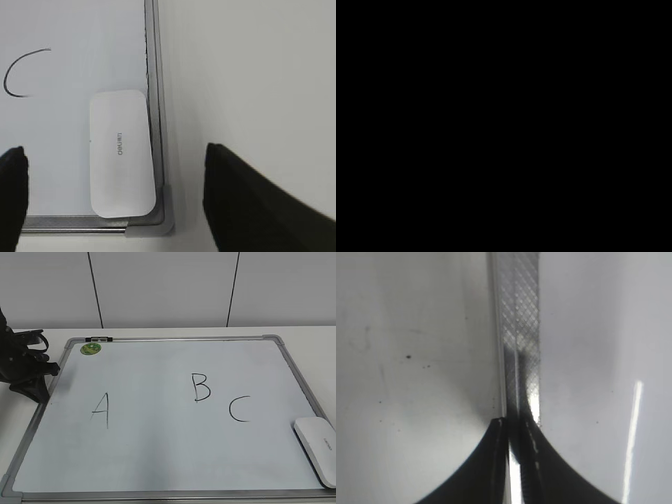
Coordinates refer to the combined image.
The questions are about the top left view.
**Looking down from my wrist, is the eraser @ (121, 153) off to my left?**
No

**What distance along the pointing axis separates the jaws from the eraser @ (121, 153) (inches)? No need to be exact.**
8

